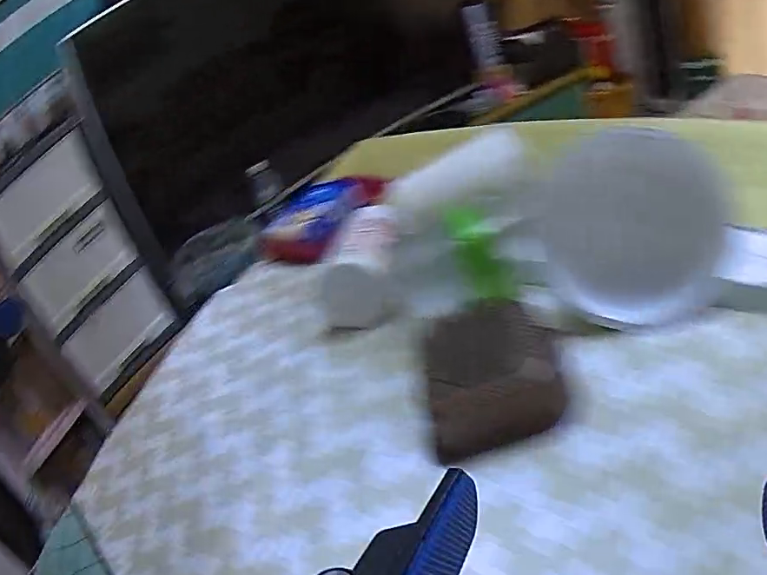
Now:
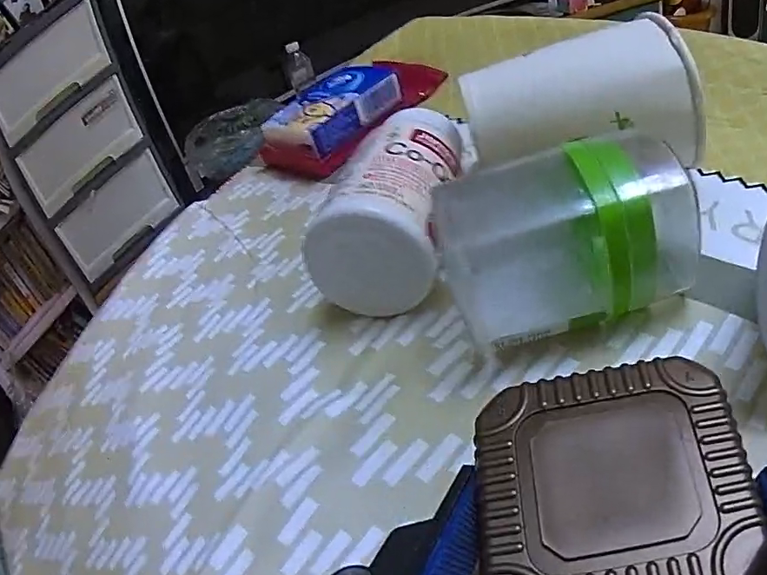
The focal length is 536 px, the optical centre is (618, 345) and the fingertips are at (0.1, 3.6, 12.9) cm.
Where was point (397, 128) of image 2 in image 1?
[361, 218]
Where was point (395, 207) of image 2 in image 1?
[371, 259]
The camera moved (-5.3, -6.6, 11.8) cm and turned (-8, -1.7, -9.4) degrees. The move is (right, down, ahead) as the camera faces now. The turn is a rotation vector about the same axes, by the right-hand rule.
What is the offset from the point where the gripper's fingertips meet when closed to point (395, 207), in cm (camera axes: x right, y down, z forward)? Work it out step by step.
Same point in image 1: (371, 259)
Lens distortion: too large to triangulate
Depth by eye ≈ 15.3 cm
Right of the camera ≈ -7.0 cm
Down from the camera ≈ -4.3 cm
From the fingertips = (right, down, depth) - fingertips = (-7.0, -4.3, 15.3) - (0.1, 3.6, 12.9) = (-7.1, -7.9, 2.4) cm
Between the fingers? no
